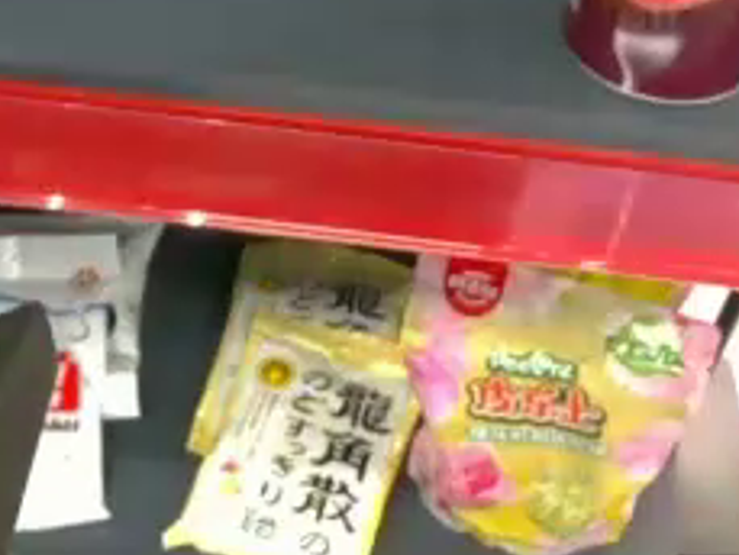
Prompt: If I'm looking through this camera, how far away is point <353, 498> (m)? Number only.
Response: 0.679

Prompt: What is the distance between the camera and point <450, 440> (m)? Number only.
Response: 0.635

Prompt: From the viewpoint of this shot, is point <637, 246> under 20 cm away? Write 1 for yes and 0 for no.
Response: 0

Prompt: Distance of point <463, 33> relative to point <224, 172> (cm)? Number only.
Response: 9.1

